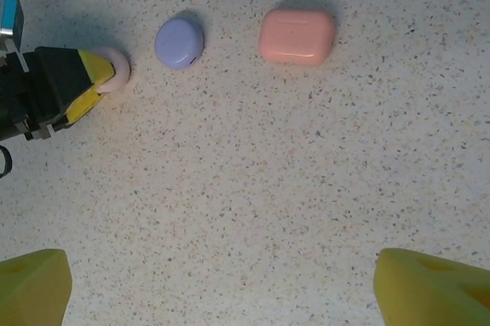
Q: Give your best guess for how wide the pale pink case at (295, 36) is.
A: 0.06 m
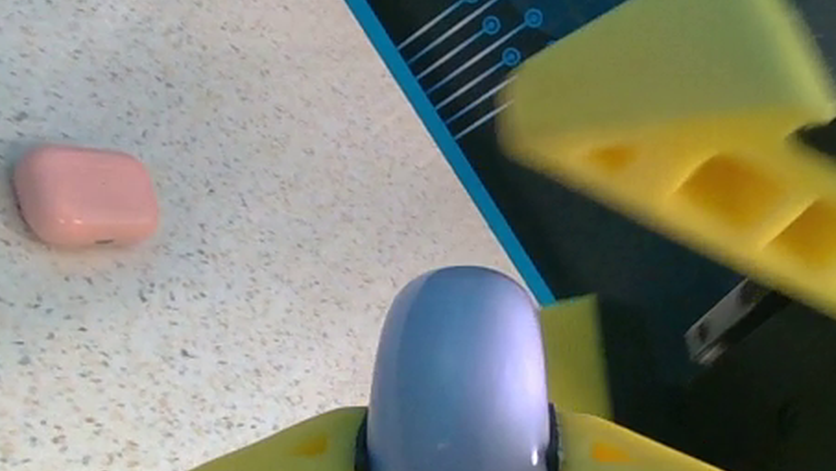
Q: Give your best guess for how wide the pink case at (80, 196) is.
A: 0.06 m
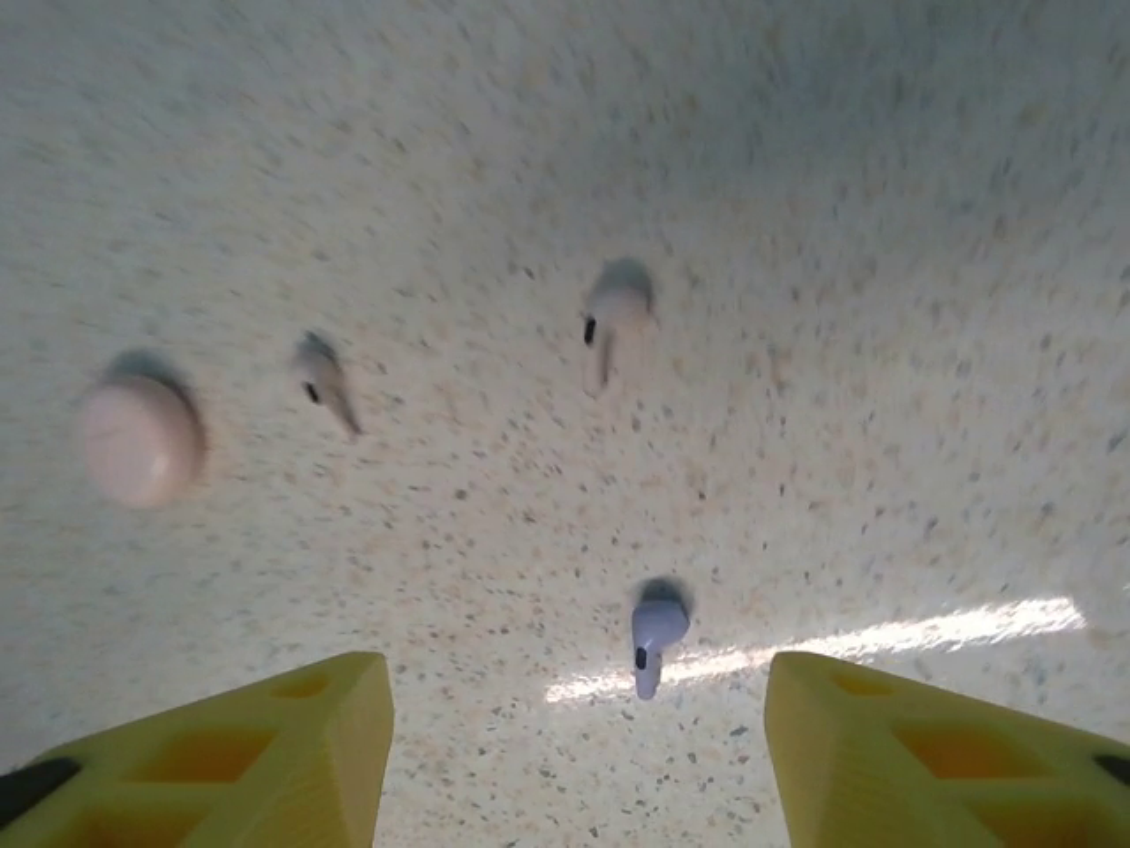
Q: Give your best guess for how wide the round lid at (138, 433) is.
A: 0.04 m
